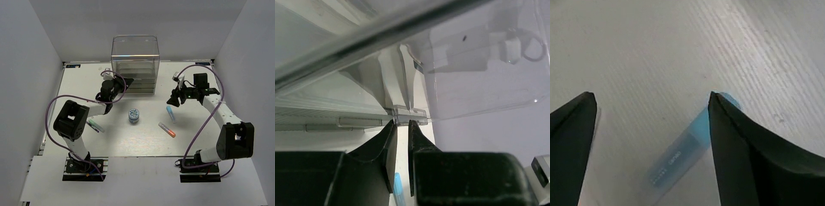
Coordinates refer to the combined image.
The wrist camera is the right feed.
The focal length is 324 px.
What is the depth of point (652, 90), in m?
0.298
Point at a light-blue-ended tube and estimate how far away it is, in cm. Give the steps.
Location: (686, 151)
Endpoints: (671, 144), (695, 163)
Size in the image = sqrt((695 - 671)^2 + (163 - 144)^2) = 31 px
Real size: about 2.5 cm
Distance = focal length * real size / size in the image = 324 * 2.5 / 31 = 26.1 cm
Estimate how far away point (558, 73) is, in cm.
31.5
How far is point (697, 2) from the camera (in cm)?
30.1
